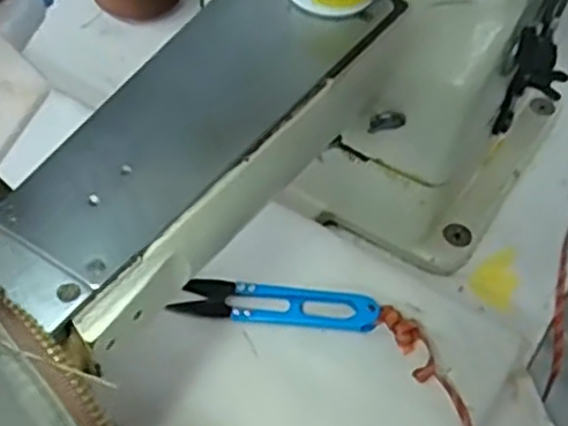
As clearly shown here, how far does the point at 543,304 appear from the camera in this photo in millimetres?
417

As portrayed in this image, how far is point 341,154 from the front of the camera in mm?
397

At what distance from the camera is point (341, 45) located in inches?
11.55

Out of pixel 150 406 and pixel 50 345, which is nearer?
pixel 50 345

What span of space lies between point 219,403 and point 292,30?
0.165 metres

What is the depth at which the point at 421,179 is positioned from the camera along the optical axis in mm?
379

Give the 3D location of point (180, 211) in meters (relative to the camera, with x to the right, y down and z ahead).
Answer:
(-0.032, 0.000, 0.242)

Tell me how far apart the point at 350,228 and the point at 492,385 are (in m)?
0.113

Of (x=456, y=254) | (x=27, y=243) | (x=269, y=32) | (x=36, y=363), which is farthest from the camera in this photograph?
(x=456, y=254)

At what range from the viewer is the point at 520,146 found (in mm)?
478

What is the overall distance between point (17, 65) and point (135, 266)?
4.76 inches

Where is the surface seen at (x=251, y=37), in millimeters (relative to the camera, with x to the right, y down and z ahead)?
(-12, -65, 289)

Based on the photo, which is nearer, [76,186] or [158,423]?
[76,186]

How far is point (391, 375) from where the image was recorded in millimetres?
356

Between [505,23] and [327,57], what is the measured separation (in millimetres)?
80

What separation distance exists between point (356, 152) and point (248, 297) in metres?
0.089

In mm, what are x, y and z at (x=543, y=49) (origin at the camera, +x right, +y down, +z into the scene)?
(113, -72, 348)

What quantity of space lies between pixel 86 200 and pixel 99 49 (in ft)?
0.982

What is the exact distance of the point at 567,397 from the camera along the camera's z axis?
0.686 meters

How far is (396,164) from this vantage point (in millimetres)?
381

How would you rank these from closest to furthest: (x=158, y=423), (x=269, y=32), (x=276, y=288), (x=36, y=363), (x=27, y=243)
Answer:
(x=36, y=363) → (x=27, y=243) → (x=269, y=32) → (x=158, y=423) → (x=276, y=288)

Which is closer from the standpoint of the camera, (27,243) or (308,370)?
(27,243)

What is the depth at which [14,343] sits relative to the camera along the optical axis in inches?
7.76
